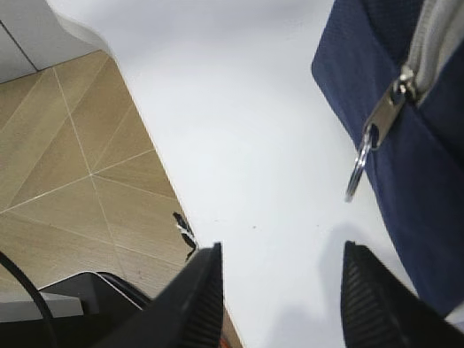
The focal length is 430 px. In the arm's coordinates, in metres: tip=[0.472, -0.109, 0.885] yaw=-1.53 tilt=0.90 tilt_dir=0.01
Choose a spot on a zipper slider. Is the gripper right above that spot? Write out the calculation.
Zipper slider: at (400, 92)
Going straight down, the gripper lands at: (273, 321)
Offset right in the image ≈ 0.033 m
Offset up in the image ≈ 0.044 m
Image right, in the arm's axes = (cos(yaw), sin(yaw)) = (cos(-1.53), sin(-1.53)) = (0.041, -0.999)
Image up, in the arm's axes = (-sin(yaw), cos(yaw)) = (0.999, 0.041)
Move = offset right × image right + offset up × image up = 0.033 × (0.041, -0.999) + 0.044 × (0.999, 0.041) = (0.045, -0.031) m
New position = tip + move = (0.472, -0.109) + (0.045, -0.031) = (0.517, -0.140) m
Distance to move = √(0.045² + (-0.031)²) = 0.055 m
Lined up (within 0.02 m)? 0.055 ≥ 0.02, so no
